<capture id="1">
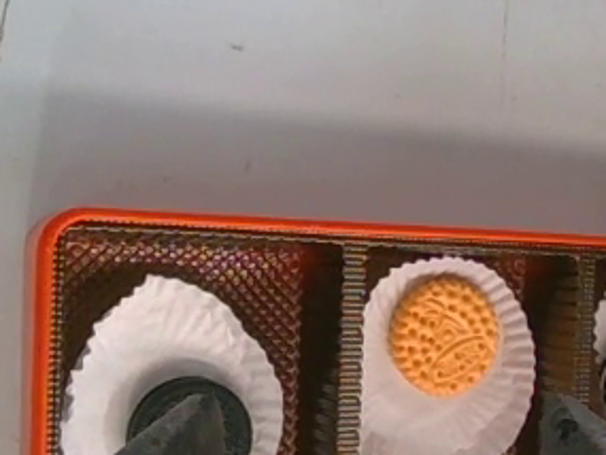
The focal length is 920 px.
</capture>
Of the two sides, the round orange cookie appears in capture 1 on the right.
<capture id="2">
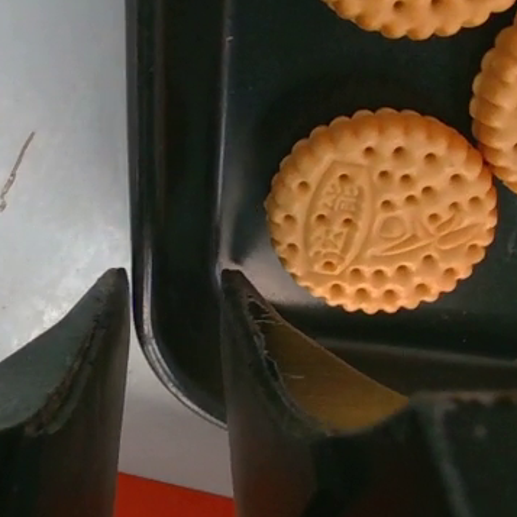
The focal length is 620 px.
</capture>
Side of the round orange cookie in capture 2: right.
